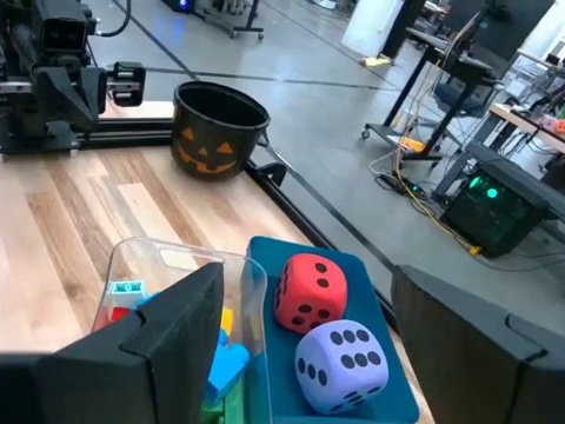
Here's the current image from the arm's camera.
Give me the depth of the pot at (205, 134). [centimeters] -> 64.9 cm
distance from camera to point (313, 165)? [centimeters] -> 310.3 cm
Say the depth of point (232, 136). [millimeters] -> 653 mm
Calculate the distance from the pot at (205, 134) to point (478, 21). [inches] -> 121.1 in
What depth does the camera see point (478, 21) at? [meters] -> 2.913 m
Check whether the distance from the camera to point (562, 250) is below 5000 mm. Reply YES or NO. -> YES
